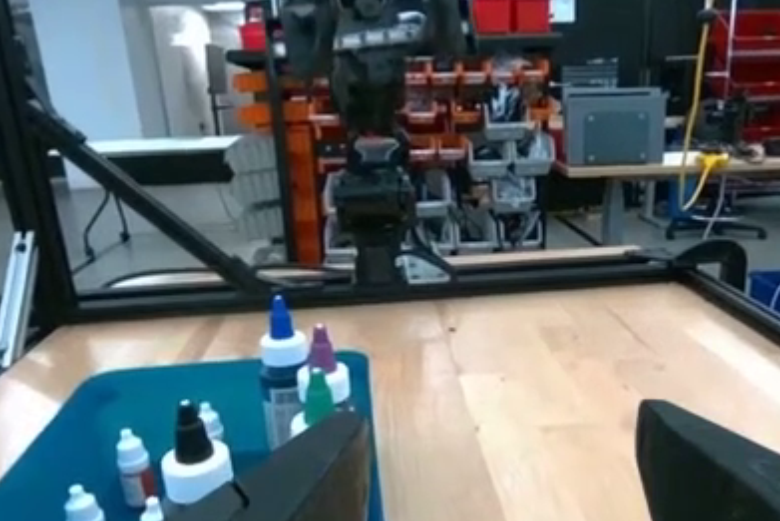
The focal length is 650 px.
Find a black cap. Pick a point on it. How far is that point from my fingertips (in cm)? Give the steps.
Where the fingertips would meet: at (504, 424), depth ≈ 10.9 cm
Black cap: at (194, 450), depth ≈ 26.2 cm
Ahead = object depth - fingertip depth = 26.2 - 10.9 = 15.3 cm
Right of the fingertips ≈ -11.1 cm
Down from the fingertips ≈ 3.7 cm
Straight-line distance = √(ahead² + right² + down²) = √(15.3² + (-11.1)² + 3.7²) = 19.3 cm
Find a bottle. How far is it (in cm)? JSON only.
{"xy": [84, 514], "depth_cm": 33.0}
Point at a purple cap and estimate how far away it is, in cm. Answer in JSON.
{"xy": [324, 350], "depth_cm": 33.8}
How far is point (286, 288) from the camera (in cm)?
75.2
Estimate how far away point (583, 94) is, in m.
2.011
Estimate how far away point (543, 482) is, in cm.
41.1
